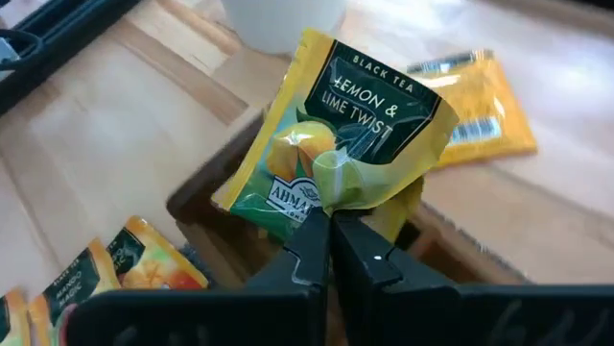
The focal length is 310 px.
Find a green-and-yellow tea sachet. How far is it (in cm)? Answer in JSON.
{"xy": [352, 137], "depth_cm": 10.4}
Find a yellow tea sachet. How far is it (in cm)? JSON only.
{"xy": [465, 76], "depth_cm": 19.4}
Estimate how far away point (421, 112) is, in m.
0.102
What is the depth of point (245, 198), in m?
0.120
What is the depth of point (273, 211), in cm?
11.5
